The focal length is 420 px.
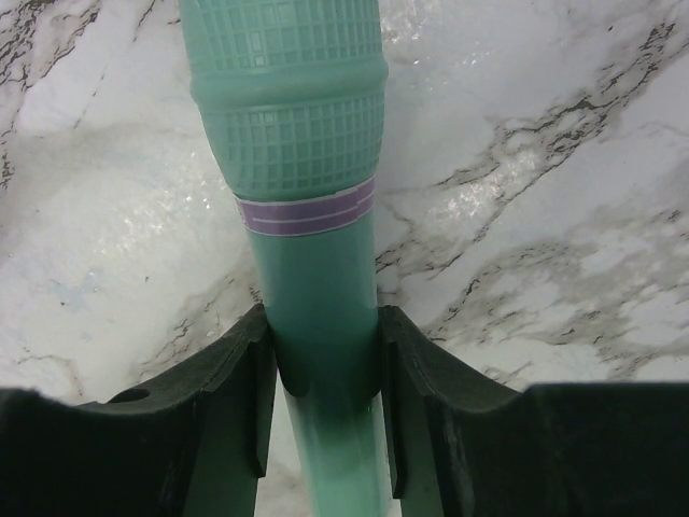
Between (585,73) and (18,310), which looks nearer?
(585,73)

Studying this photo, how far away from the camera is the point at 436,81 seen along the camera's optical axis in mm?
133

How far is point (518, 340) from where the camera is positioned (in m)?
0.164

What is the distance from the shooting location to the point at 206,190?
0.483 feet

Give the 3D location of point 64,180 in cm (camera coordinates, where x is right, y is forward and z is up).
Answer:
(-10.0, 14.8, 2.8)

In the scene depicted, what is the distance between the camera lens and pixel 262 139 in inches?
3.39

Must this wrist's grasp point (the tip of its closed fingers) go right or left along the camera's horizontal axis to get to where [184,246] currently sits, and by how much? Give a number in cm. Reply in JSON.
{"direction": "left", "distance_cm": 5.4}

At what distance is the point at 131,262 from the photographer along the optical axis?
157 mm

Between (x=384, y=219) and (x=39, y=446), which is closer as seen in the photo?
(x=39, y=446)

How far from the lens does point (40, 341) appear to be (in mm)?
170

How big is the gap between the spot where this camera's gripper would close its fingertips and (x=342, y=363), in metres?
0.032

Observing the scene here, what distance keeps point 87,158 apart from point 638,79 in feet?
0.602

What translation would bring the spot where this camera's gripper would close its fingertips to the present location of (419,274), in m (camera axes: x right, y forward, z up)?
(0.032, 0.006, 0.015)

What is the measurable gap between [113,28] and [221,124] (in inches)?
3.07

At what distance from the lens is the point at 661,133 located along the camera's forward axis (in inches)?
5.38

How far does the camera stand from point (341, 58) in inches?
3.25

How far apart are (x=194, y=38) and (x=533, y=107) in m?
0.104

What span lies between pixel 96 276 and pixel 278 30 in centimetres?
12.6

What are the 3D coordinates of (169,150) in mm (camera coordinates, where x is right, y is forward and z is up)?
(-61, 143, 38)

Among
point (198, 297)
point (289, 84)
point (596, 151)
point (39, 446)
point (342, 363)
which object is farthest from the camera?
point (198, 297)

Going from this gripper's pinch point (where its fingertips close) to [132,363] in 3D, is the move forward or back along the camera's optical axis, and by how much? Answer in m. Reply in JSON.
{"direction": "forward", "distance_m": 0.023}

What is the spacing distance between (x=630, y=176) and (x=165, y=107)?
0.157 meters

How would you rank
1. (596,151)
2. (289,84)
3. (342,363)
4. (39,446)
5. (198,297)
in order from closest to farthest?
1. (39,446)
2. (289,84)
3. (342,363)
4. (596,151)
5. (198,297)

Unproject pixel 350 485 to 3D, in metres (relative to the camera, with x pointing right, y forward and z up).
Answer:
(0.001, 0.143, -0.076)

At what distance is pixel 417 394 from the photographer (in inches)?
2.97

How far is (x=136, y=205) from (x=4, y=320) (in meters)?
0.078

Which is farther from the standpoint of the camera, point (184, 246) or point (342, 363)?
point (184, 246)
